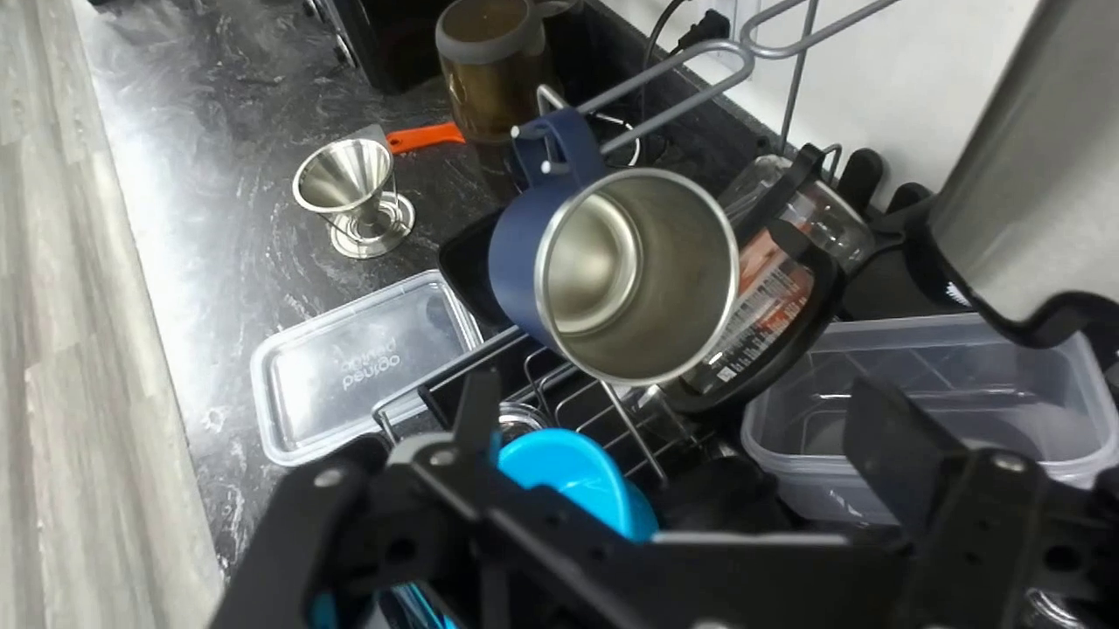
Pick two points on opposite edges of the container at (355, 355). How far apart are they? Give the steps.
Physical size ≈ 22.2 cm
Edges: (257, 413), (472, 318)
Size in pixels = √((472 - 257)² + (413 - 318)²) = 235 px
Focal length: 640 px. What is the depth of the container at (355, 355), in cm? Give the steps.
Depth = focal length · physical size / size in pixels = 640 · 22.2 / 235 = 60.5 cm
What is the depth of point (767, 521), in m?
0.42
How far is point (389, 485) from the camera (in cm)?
11.4
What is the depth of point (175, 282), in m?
0.73
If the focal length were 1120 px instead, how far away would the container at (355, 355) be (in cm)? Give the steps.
Depth = focal length · physical size / size in pixels = 1120 · 22.2 / 235 = 105.8 cm
